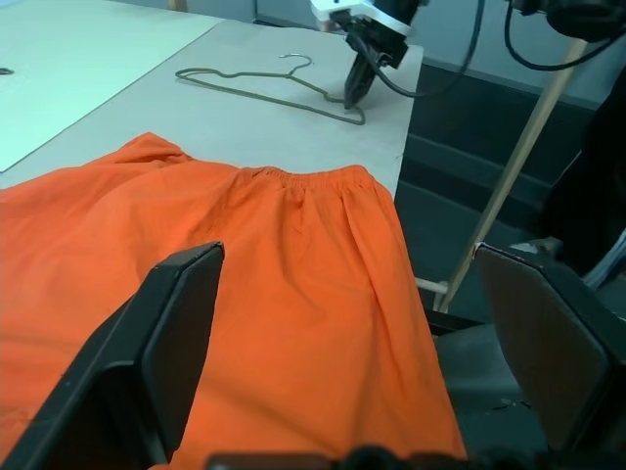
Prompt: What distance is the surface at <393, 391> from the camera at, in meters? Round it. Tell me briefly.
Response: 0.25 meters, roughly.

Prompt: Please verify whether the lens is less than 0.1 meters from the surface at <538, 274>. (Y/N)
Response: Y.

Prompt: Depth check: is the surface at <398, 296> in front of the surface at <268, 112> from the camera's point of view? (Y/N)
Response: Y.

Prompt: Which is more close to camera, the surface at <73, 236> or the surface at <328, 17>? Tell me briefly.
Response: the surface at <73, 236>

